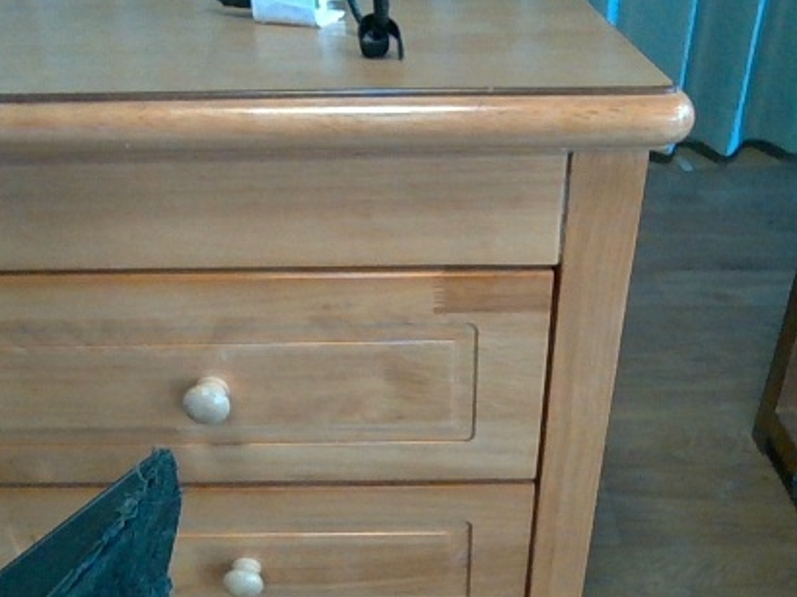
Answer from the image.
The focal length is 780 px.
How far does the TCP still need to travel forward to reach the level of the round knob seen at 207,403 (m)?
0.256 m from the fingertips.
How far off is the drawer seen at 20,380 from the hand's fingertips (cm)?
It measures 40.4 cm.
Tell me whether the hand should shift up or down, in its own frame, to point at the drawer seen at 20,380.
The gripper should go down.
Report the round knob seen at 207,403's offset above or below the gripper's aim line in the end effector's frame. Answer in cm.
The gripper should go 18.8 cm down.
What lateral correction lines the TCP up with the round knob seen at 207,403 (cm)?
12.2 cm left, more or less.
